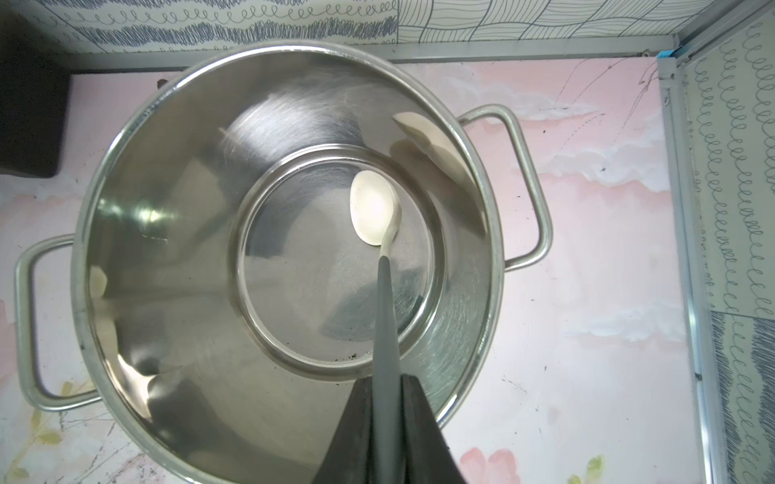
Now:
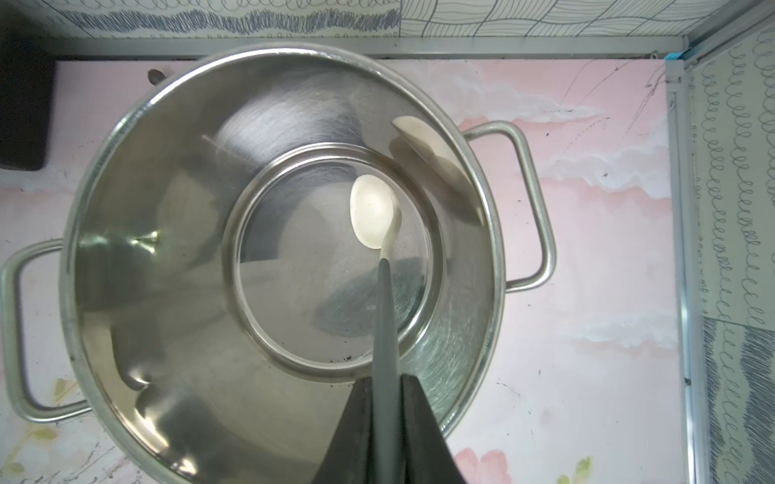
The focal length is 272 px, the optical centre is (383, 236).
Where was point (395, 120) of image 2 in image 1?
[394, 115]
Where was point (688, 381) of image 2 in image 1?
[699, 377]
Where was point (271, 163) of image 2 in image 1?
[278, 163]
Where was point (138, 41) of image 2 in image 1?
[148, 54]
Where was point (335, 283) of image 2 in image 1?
[338, 282]
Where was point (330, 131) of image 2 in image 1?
[332, 133]
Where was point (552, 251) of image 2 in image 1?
[549, 230]
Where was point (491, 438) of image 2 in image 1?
[498, 437]
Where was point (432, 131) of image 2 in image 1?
[428, 122]
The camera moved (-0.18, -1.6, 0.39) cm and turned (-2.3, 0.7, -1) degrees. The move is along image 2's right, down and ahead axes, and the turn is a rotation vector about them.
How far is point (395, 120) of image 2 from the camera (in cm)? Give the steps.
Match in image 1: (394, 115)
Lens distortion: small, but non-square pixels can throw off triangulation
Depth ≈ 20.8 cm
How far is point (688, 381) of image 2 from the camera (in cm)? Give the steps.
Match in image 1: (699, 377)
Lens distortion: small, but non-square pixels can throw off triangulation
Depth ≈ 32.7 cm
